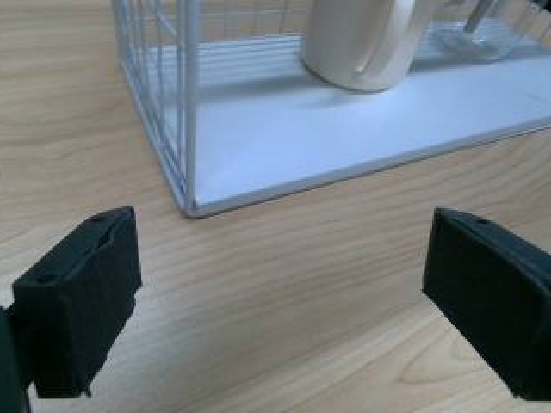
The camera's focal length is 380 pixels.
distance camera to point column 539, row 308 (millimeters) ... 66
point column 238, row 312 depth (from camera) (millimeters) ... 172
point column 61, row 293 depth value (millimeters) ... 60
estimated depth of point column 202, row 49 (millimeters) ... 280
